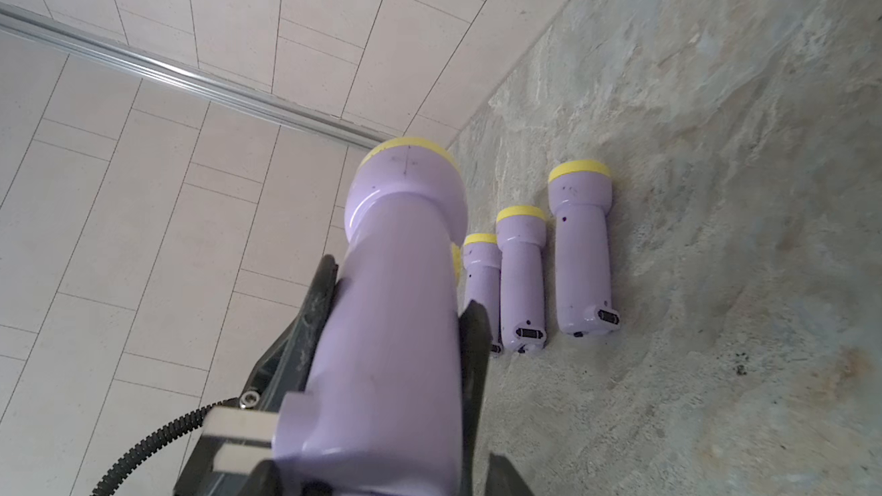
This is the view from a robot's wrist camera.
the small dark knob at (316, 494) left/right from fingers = Left 13mm.
